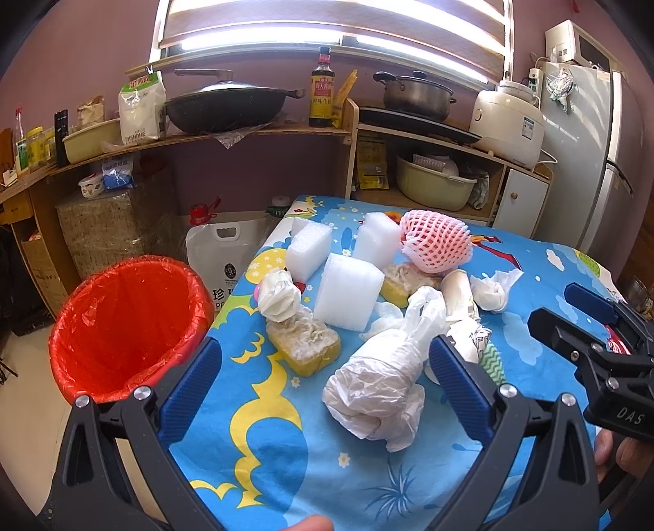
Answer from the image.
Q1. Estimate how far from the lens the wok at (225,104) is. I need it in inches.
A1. The camera is 16.9 in from the wok at (225,104).

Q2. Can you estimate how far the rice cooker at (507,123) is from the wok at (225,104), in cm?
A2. 78.0 cm or so.

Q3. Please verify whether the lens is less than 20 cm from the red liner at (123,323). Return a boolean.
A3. False

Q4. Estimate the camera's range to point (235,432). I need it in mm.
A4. Looks like 160 mm.

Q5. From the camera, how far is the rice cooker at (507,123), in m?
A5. Close to 0.520 m.

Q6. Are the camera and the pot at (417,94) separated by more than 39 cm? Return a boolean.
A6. True

